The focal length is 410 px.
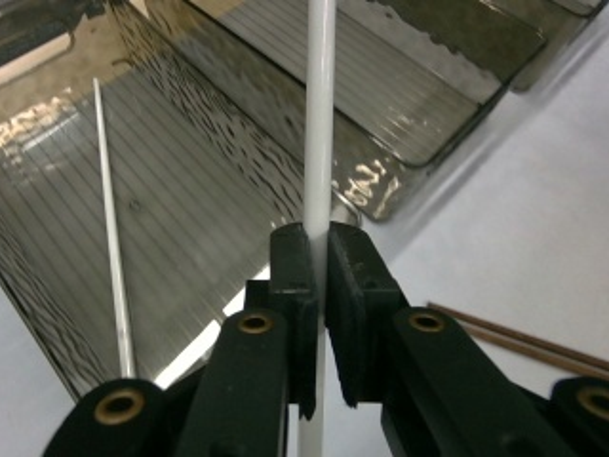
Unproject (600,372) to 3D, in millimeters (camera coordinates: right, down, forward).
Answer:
(186, 91, 269)

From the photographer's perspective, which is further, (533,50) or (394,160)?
(533,50)

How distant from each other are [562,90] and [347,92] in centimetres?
19.0

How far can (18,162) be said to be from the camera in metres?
0.29

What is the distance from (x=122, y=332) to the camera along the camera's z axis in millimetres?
248

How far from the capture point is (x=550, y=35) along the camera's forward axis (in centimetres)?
31.3

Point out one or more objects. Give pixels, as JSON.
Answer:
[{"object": "white chopstick", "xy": [318, 122]}]

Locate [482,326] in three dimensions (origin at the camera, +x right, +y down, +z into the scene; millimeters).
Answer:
(115, 63, 273)

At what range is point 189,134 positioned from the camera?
313mm

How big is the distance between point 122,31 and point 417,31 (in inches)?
9.39

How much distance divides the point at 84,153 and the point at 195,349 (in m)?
0.17

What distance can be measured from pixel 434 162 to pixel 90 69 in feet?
0.92

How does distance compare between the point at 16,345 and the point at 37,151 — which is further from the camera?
the point at 37,151

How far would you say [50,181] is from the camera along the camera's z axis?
28.7 cm

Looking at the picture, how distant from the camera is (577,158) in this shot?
0.34 meters

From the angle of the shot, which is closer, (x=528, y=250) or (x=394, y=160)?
(x=394, y=160)

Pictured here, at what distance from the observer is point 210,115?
28.0 centimetres

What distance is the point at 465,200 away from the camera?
1.028 ft
